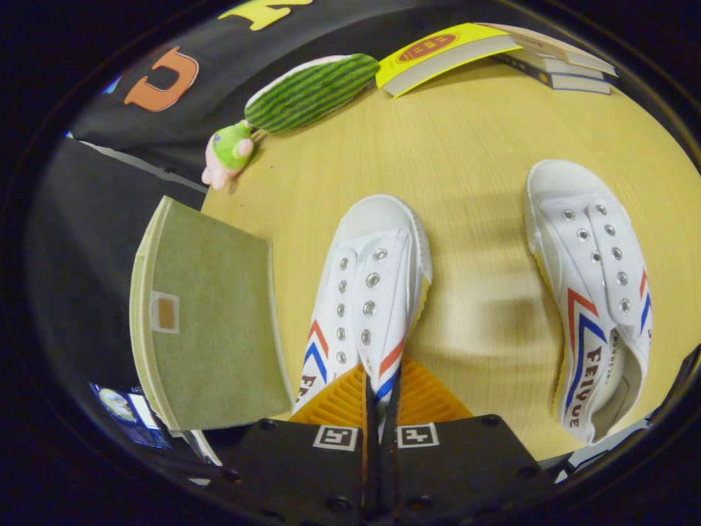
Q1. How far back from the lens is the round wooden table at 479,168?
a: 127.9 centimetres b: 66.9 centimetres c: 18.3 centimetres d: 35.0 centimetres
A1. c: 18.3 centimetres

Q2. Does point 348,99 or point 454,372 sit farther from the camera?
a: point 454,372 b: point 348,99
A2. b: point 348,99

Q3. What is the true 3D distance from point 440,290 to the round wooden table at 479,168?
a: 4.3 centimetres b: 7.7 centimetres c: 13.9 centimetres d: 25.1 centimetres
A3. c: 13.9 centimetres

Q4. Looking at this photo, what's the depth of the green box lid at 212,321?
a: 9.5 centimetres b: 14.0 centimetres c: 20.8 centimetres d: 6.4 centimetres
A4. c: 20.8 centimetres

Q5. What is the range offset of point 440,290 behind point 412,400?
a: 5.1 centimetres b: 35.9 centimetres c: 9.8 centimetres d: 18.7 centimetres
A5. c: 9.8 centimetres

